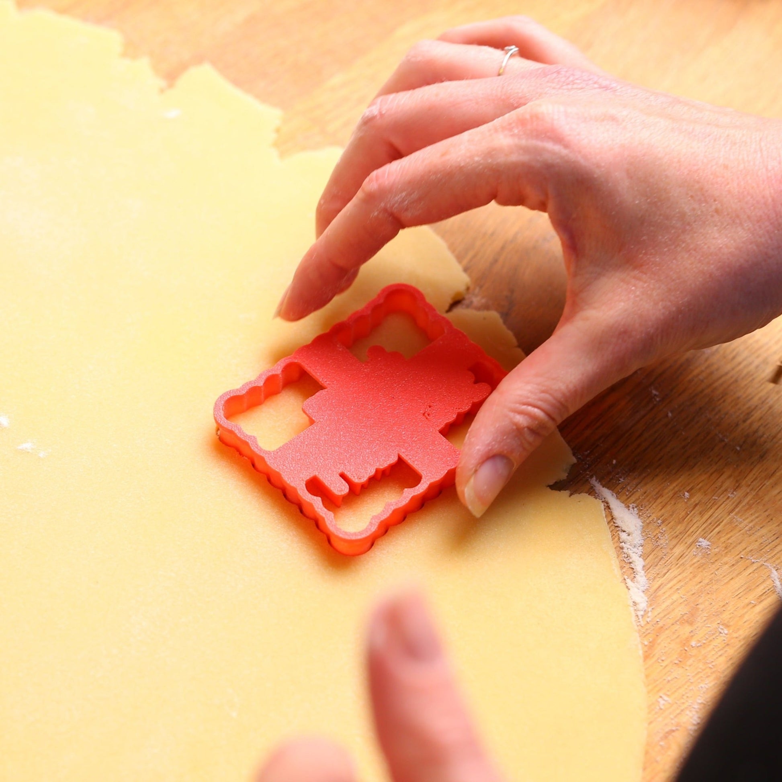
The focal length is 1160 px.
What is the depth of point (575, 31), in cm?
36.0
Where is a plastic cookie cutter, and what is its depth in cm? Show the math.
Pixel: (367, 415)
Edge pixels: (271, 481), (472, 342)
Apparent span = √((472 − 271)² + (481 − 342)²) = 244 px
Real span ≈ 5.6 cm
Depth = focal length × real span / apparent span = 1160 × 5.6 / 244 = 26.6 cm
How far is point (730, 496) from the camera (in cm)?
26.8
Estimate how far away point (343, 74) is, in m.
0.35
